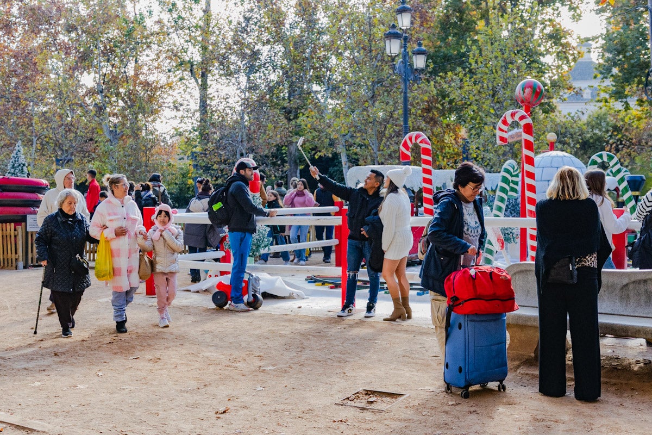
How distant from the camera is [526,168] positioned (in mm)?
9156

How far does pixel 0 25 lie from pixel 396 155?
19282 millimetres

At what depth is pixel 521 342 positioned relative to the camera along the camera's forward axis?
667 cm

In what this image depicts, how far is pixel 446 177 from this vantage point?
27.0m

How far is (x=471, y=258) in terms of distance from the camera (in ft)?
18.7

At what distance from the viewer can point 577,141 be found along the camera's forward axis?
4338cm

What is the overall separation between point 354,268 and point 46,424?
14.8ft

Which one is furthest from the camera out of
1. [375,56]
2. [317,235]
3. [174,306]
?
[375,56]

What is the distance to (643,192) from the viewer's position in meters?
26.1

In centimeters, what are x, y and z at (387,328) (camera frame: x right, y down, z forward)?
(66, 120, 809)

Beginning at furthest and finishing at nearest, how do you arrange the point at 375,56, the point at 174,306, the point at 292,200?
1. the point at 375,56
2. the point at 292,200
3. the point at 174,306

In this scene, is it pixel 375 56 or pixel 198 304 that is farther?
pixel 375 56

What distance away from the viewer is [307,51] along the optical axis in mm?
29453

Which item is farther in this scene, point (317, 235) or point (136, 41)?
point (136, 41)

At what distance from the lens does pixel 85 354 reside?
281 inches

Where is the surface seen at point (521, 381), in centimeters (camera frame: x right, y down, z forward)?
(154, 129, 591)

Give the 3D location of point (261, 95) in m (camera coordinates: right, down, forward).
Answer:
(-2.50, -4.72, 29.19)

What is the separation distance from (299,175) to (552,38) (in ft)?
40.6

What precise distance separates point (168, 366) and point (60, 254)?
86.6 inches

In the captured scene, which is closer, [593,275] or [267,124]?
[593,275]

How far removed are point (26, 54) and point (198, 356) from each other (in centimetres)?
2992

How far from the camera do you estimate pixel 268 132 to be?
2942cm

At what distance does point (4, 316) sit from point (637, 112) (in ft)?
91.5
